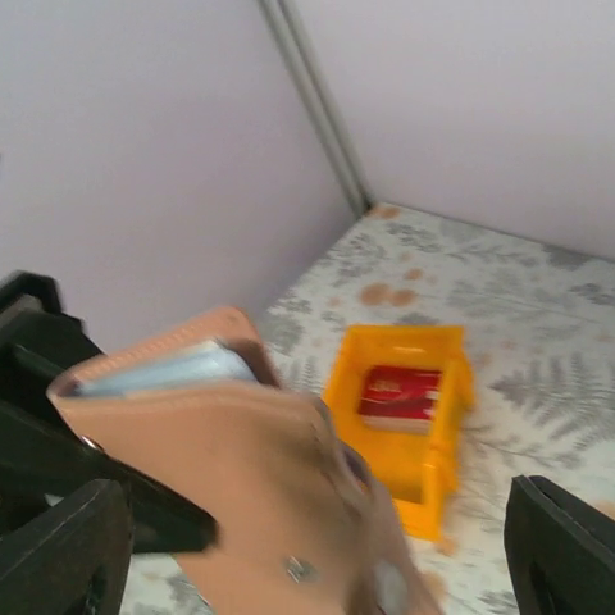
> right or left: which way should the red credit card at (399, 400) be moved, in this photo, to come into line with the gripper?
left
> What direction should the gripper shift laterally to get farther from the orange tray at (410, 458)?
left
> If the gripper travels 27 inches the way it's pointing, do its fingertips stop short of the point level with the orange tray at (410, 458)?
no
